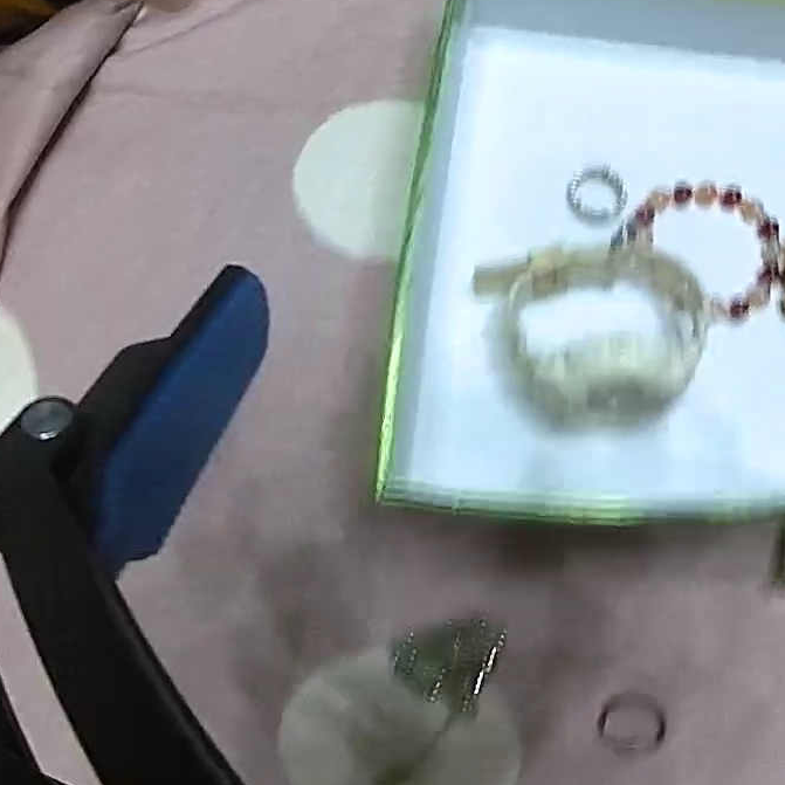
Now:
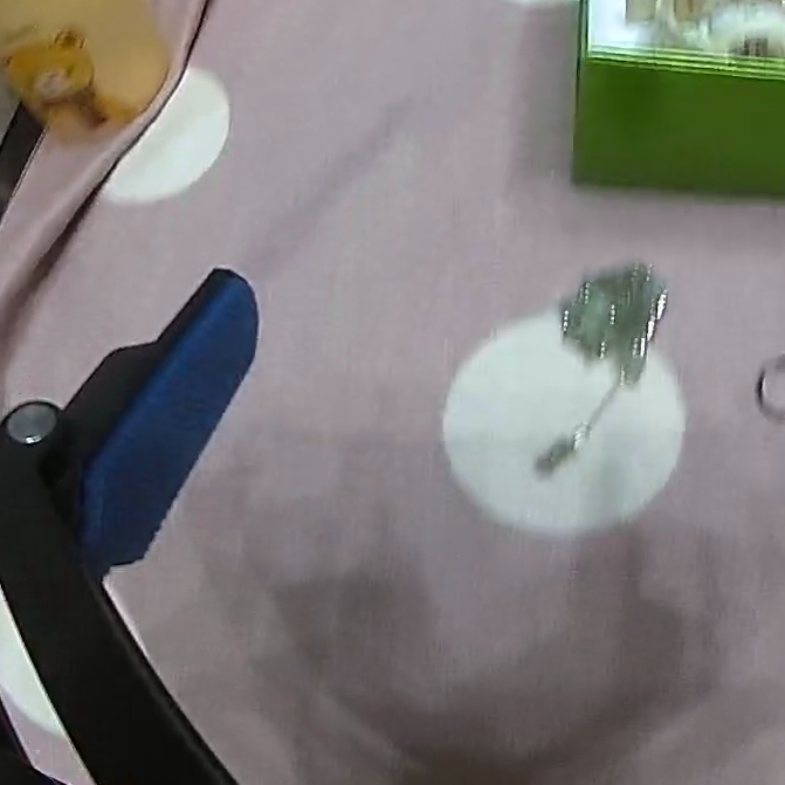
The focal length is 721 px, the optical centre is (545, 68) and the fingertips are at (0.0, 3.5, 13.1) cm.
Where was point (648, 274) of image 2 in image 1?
[482, 624]
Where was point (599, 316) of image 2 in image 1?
[427, 673]
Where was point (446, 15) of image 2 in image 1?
[265, 264]
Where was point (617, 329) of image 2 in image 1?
[448, 677]
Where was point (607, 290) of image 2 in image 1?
[436, 646]
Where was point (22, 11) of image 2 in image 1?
out of view
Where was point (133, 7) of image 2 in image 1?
out of view
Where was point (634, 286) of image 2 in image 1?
[466, 637]
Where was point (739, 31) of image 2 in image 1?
[602, 369]
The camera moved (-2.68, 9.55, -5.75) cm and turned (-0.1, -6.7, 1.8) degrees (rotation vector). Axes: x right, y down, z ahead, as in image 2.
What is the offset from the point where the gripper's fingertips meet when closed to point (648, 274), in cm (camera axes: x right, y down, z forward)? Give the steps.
Same point in image 1: (482, 624)
Lens distortion: too large to triangulate
Depth by eye ~ 22.2 cm
Right of the camera ~ 3.3 cm
Down from the camera ~ 6.6 cm
Offset = (right, down, depth) - fingertips = (3.3, 6.6, 22.2) - (0.0, 3.5, 13.1) = (3.3, 3.1, 9.1) cm
Between the fingers? no
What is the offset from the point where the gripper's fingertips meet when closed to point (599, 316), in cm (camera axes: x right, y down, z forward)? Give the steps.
Same point in image 1: (427, 673)
Lens distortion: too large to triangulate
Depth by eye ~ 20.7 cm
Right of the camera ~ 1.6 cm
Down from the camera ~ 7.4 cm
Offset = (right, down, depth) - fingertips = (1.6, 7.4, 20.7) - (0.0, 3.5, 13.1) = (1.6, 3.9, 7.6) cm
Between the fingers? no
